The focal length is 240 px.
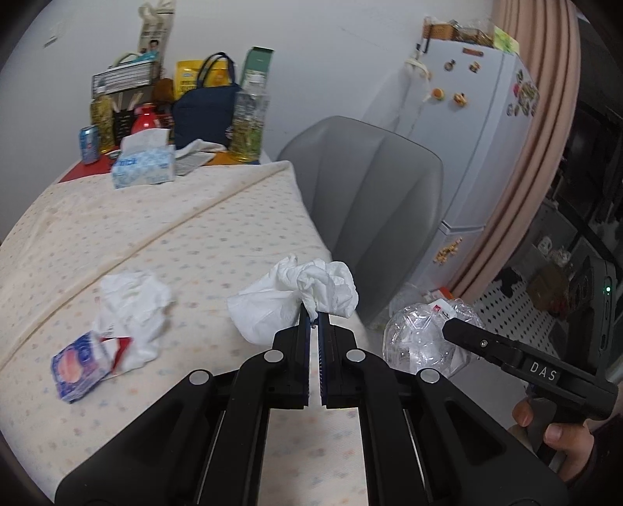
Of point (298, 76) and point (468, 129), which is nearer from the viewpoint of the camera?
point (468, 129)

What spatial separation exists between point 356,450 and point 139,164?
1.806 feet

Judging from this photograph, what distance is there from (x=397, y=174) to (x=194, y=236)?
500mm

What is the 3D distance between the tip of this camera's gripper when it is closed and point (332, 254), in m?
0.61

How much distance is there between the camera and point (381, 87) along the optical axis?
0.95 meters

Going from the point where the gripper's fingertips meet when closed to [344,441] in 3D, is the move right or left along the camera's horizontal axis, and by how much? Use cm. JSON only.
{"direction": "right", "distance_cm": 2.9}

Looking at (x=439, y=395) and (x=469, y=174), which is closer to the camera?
(x=439, y=395)

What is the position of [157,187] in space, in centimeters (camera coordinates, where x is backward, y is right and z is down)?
(-38.6, -30.1, -12.1)

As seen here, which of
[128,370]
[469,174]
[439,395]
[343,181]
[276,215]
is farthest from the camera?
[469,174]

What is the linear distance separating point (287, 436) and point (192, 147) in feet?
2.12

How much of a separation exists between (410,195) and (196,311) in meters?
0.53

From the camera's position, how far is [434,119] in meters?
0.87

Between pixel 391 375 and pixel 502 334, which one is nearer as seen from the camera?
pixel 391 375

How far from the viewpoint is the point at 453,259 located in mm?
1141

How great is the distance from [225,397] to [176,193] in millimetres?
410

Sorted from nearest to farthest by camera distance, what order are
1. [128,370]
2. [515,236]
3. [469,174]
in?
[128,370]
[469,174]
[515,236]

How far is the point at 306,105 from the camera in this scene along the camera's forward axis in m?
0.92

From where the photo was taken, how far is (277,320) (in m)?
0.13

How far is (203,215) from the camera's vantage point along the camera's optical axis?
1.190 feet

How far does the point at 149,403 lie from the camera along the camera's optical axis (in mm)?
140

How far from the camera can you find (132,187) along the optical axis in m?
0.36

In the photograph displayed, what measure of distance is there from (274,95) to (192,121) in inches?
18.34

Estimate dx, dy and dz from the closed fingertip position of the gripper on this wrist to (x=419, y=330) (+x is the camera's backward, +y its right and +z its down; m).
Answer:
(-0.052, 0.093, 0.035)

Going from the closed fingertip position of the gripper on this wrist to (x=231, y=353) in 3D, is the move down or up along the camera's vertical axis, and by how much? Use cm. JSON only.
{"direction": "down", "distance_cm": 6.6}

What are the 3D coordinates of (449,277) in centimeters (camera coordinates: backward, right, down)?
(-130.7, 86.1, 17.4)

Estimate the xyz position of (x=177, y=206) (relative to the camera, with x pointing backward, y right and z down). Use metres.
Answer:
(-0.350, -0.224, -0.071)

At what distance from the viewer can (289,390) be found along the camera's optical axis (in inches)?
2.56
